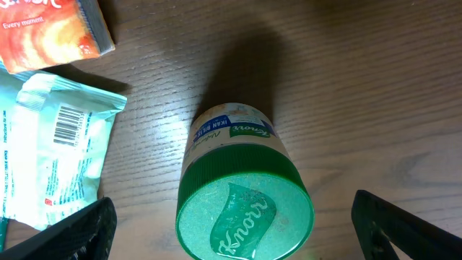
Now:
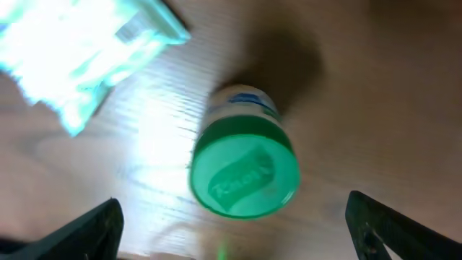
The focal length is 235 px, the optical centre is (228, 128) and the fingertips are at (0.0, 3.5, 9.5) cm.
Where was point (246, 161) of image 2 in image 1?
[234, 206]
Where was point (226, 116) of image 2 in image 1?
[190, 165]
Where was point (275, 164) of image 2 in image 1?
[268, 194]
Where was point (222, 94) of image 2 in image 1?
[194, 131]
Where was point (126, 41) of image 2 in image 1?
[71, 138]
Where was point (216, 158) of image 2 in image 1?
[199, 217]
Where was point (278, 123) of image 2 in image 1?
[257, 135]
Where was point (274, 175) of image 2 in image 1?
[276, 205]
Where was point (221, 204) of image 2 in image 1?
[242, 256]
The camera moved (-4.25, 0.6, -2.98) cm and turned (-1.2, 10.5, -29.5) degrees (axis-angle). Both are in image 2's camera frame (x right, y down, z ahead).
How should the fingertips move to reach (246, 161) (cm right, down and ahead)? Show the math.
Same point in image 1: (234, 206)
Lens distortion: small
With the camera's turn undone = (234, 206) rotated by (1.2, -10.5, 29.5) degrees = (154, 185)
Disparity in x = 154 - 246 = -92 px
Pixels from centre = 154 - 228 = -74 px
Depth = (focal length * move right - pixels from centre * move ahead) / disparity = (235 * (-4.25) - (-74) * (-2.98)) / (-92) = (-998.75 - 220.52) / (-92) = -1219.27 / (-92) = 13.3 cm
Right of the camera = (x - centre x) * depth / focal length = (246 - 228) * 13.3 / 235 = 1.0 cm
Down from the camera = (y - centre y) * depth / focal length = (161 - 128) * 13.3 / 235 = 1.9 cm
From the fingertips = (right, down, depth) - fingertips = (1.0, 1.9, 13.3) - (0.0, 3.5, 9.5) = (1.0, -1.6, 3.8) cm
Is that point where the fingertips would close? no
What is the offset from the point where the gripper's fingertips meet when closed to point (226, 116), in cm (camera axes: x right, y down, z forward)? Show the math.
Same point in image 1: (190, 165)
Lens distortion: small
With the camera's turn undone = (190, 165) rotated by (1.2, -10.5, 29.5) degrees = (133, 126)
Disparity in x = 133 - 226 = -93 px
Pixels from centre = 133 - 228 = -95 px
Depth = (focal length * move right - pixels from centre * move ahead) / disparity = (235 * (-4.25) - (-95) * (-2.98)) / (-93) = (-998.75 - 283.1) / (-93) = -1281.85 / (-93) = 13.8 cm
Right of the camera = (x - centre x) * depth / focal length = (226 - 228) * 13.8 / 235 = -0.1 cm
Down from the camera = (y - centre y) * depth / focal length = (116 - 128) * 13.8 / 235 = -0.7 cm
From the fingertips = (right, down, depth) - fingertips = (-0.1, -0.7, 13.8) - (0.0, 3.5, 9.5) = (-0.1, -4.2, 4.3) cm
Is that point where the fingertips would close? no
